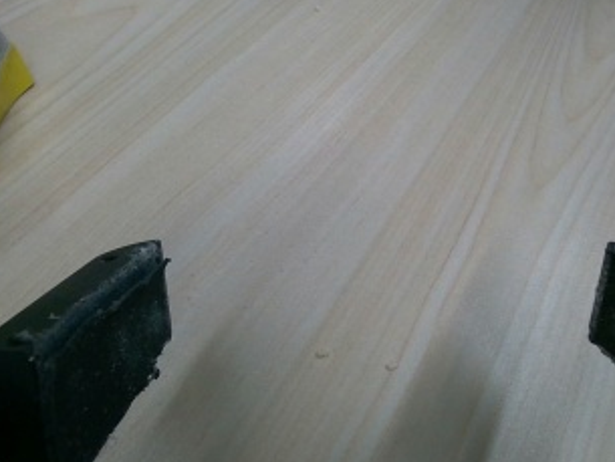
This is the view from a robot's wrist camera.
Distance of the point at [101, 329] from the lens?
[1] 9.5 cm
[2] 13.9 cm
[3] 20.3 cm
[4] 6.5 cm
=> 4
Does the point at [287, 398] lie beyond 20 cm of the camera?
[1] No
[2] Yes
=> 1
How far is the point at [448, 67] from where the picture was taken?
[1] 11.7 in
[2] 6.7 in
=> 2
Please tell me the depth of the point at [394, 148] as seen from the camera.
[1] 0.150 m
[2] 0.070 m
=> 1
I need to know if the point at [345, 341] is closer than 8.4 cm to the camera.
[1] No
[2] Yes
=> 1
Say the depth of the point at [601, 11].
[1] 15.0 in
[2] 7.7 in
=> 2
